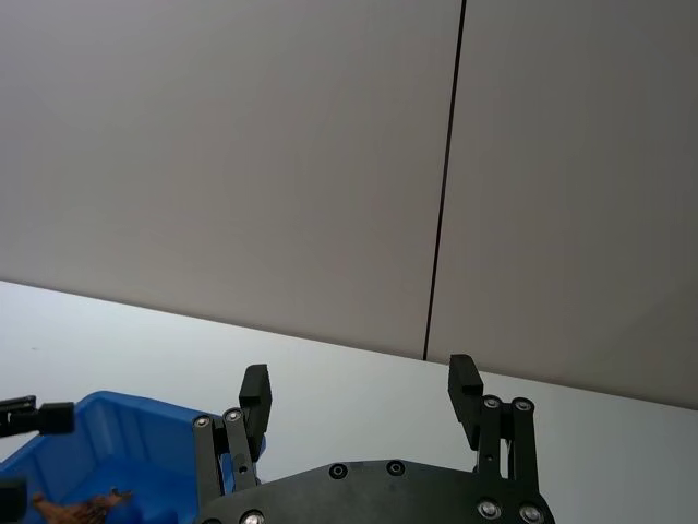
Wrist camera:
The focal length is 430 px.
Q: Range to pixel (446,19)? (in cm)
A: 42.9
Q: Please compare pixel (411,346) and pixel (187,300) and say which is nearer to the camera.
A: pixel (411,346)
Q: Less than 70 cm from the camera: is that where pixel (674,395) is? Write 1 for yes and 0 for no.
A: 1
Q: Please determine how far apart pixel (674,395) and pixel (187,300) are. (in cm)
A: 66.6
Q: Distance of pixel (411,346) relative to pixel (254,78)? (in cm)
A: 39.4
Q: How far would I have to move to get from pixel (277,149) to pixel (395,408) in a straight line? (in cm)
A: 34.3
